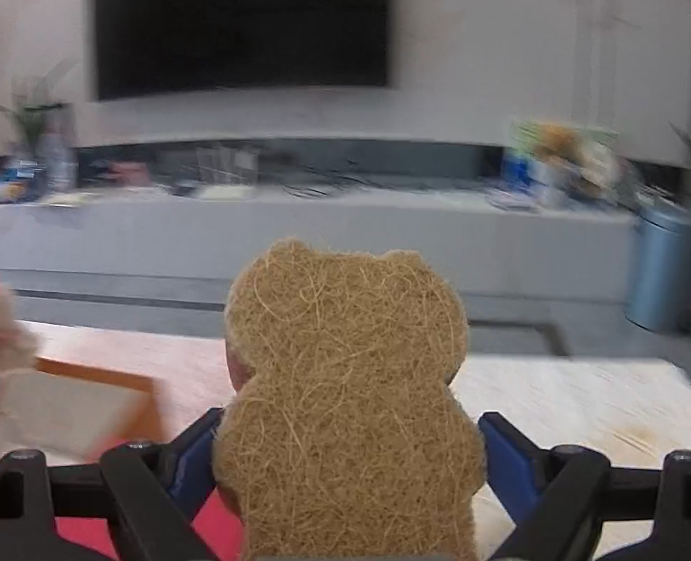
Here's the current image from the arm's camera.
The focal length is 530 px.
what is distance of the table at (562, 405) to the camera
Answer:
Maybe 0.54 m.
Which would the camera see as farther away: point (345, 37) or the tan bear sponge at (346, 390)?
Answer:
It would be point (345, 37).
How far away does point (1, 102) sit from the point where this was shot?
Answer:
Somewhere near 1.99 m.
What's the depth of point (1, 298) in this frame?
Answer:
Maybe 0.15 m.
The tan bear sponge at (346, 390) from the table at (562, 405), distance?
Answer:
My estimate is 0.49 m.
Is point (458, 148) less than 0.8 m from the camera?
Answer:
no
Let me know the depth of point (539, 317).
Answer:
I'd estimate 1.61 m.
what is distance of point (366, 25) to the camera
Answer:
Point (366, 25) sits about 1.62 m away.
